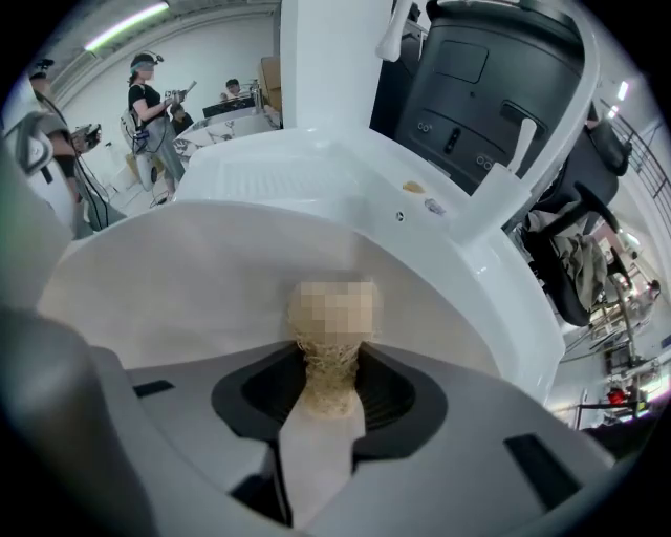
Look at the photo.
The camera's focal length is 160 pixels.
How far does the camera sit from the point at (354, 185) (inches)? 12.9 inches.
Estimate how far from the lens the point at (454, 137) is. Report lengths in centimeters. 32.5 centimeters.
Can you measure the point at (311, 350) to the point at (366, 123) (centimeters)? 60.4 centimeters.
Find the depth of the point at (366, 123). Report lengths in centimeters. 39.9 centimeters.
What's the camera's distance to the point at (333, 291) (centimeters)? 9.7 centimeters.
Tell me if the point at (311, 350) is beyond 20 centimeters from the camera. Nope.
